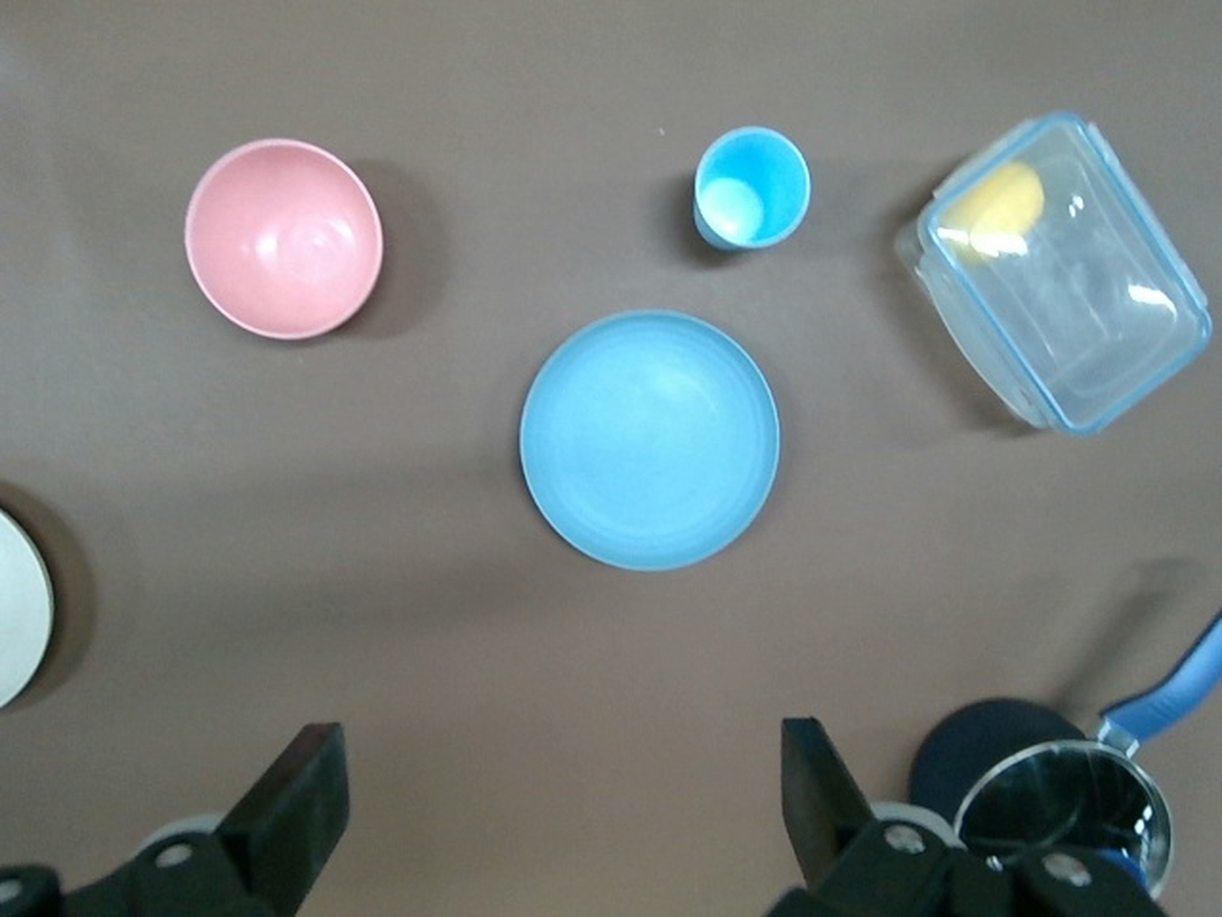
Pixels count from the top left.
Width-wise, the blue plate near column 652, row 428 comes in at 20 centimetres.
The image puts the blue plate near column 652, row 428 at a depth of 59 centimetres.
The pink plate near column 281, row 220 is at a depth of 55 centimetres.
